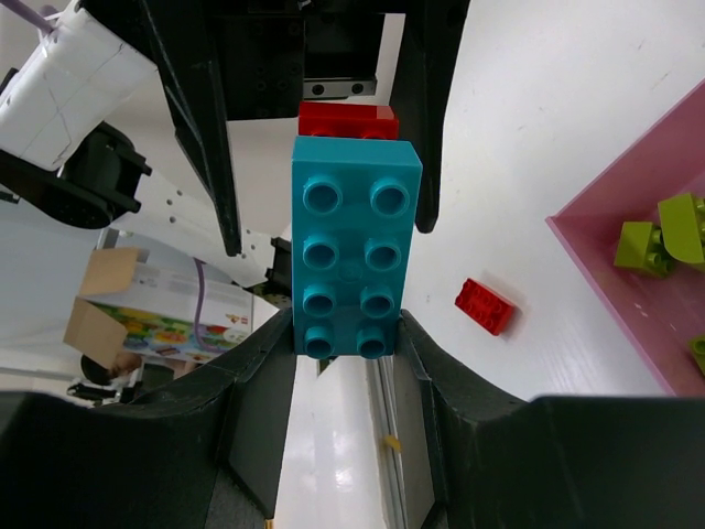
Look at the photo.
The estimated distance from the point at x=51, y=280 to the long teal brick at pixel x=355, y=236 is 319.6 centimeters.
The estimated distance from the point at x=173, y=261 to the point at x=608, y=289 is 90.3 centimeters.
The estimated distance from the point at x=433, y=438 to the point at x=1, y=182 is 44.8 centimeters.
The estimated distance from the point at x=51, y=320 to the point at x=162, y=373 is 76.0 centimeters.
